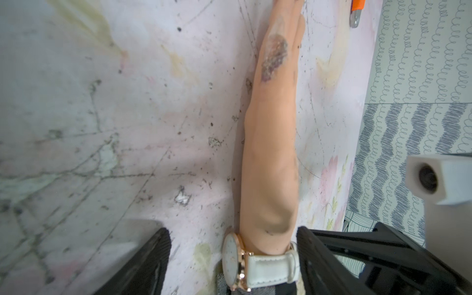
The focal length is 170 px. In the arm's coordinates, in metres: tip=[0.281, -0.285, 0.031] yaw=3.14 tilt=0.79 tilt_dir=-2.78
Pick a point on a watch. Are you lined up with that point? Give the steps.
Watch: pixel (249, 271)
Where the gripper would land if lowered straight down: (212, 220)
Error right in the image ≈ 0.007 m
Error up in the image ≈ -0.021 m
Image right, in the arm's axes = (cos(yaw), sin(yaw)) = (cos(3.14), sin(3.14)) = (-1.000, 0.002)
Image up, in the arm's axes = (-sin(yaw), cos(yaw)) = (-0.002, -1.000)
Move = error right · image right + error up · image up = 0.007 · (-1.000, 0.002) + (-0.021) · (-0.002, -1.000) = (-0.007, 0.021) m
Target = tip + move = (0.281, -0.285) + (-0.007, 0.021) = (0.274, -0.264) m
Length of the move = √((-0.007)² + 0.021²) = 0.022 m
Lined up (within 0.02 m)? 0.022 ≥ 0.02, so no
